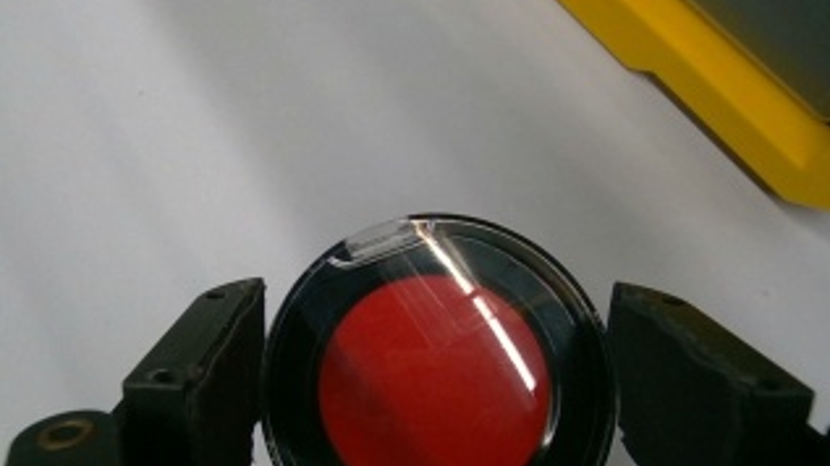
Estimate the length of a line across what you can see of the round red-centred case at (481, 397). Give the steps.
Actual size ≈ 5.1 cm
Edges: (266, 383), (613, 406)
Apparent size = sqrt((613 - 266)^2 + (406 - 383)^2) = 348 px
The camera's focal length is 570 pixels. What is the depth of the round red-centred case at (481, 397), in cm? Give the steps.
Distance = focal length * actual size / apparent size = 570 * 5.1 / 348 = 8.4 cm
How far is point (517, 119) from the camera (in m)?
0.20
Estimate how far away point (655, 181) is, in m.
0.19
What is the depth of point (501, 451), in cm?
8.2
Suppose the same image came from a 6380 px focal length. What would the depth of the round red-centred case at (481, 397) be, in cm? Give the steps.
Distance = focal length * actual size / apparent size = 6380 * 5.1 / 348 = 93.5 cm
